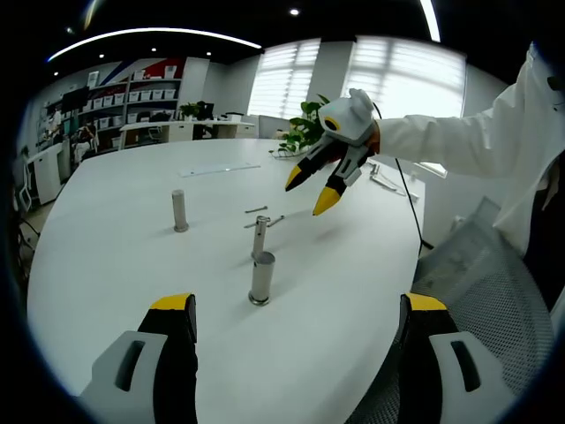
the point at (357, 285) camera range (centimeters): 24.7
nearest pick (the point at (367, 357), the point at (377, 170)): point at (367, 357)
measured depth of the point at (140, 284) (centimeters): 15.7
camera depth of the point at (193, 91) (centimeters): 358.3
